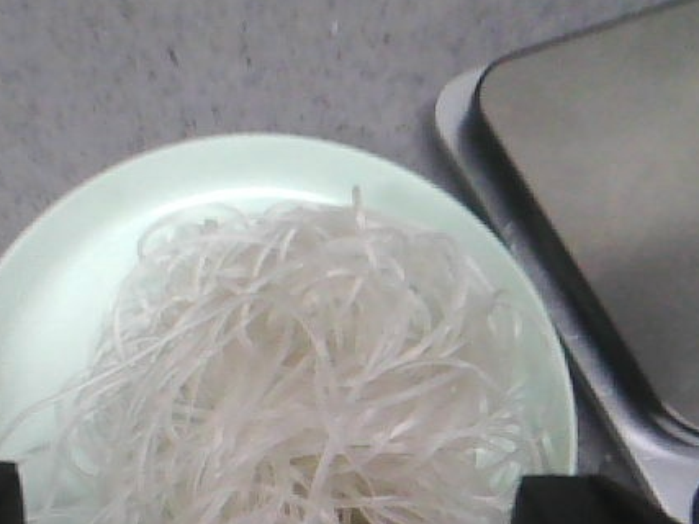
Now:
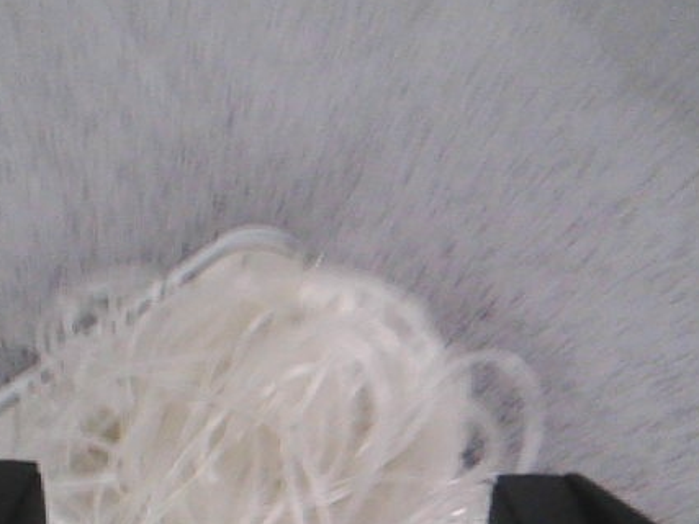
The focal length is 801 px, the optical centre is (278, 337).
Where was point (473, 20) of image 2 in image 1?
out of view
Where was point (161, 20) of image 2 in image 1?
out of view
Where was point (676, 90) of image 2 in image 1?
out of view
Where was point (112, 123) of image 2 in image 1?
out of view
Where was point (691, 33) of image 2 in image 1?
out of view
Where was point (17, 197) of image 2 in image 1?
out of view
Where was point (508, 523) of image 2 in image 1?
on the gripper
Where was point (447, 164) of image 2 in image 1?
out of view
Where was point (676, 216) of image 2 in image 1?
out of view
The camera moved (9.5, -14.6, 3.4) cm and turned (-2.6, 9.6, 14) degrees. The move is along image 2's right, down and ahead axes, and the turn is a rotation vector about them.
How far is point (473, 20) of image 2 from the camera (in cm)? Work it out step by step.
In image 1: out of view, so can't triangulate
Depth by eye: about 36.6 cm
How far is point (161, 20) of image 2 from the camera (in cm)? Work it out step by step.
In image 1: out of view, so can't triangulate
Depth by eye: about 34.4 cm
